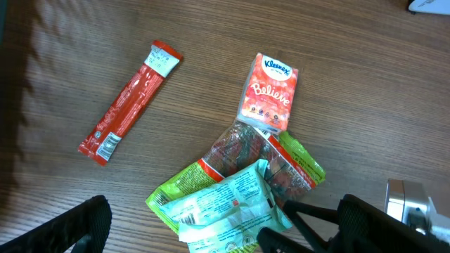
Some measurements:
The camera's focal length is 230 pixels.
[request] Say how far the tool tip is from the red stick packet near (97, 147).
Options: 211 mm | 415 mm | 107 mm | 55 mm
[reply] 211 mm
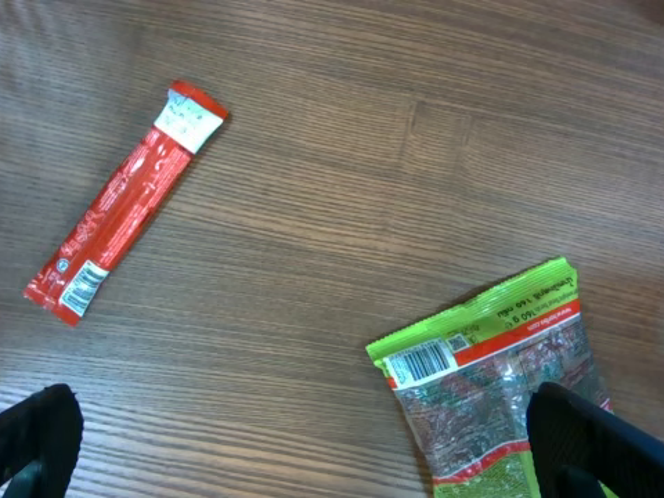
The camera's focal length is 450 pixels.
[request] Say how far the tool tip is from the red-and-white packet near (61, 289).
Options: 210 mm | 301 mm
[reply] 210 mm
